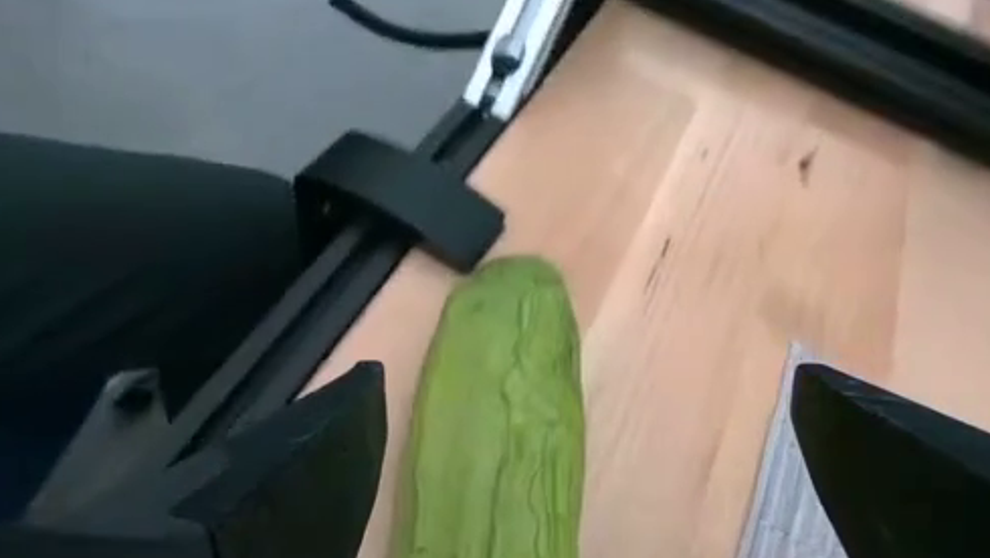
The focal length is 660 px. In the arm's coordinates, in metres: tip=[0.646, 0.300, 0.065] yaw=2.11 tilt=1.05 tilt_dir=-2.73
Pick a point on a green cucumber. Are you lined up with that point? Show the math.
Green cucumber: pixel (487, 526)
Spot straight below the gripper: (562, 454)
Gap right in the image ≈ -0.014 m
Gap up in the image ≈ -0.016 m
Image right, in the arm's axes = (cos(yaw), sin(yaw)) = (cos(2.11), sin(2.11)) = (-0.513, 0.858)
Image up, in the arm's axes = (-sin(yaw), cos(yaw)) = (-0.858, -0.513)
Move = gap right × image right + gap up × image up = -0.014 × (-0.513, 0.858) + (-0.016) × (-0.858, -0.513) = (0.021, -0.004) m
Goal = tip + move = (0.646, 0.300) + (0.021, -0.004) = (0.667, 0.296) m
Length of the move = √(0.021² + (-0.004)²) = 0.021 m
Lined up (within 0.02 m)? 0.021 ≥ 0.02, so no
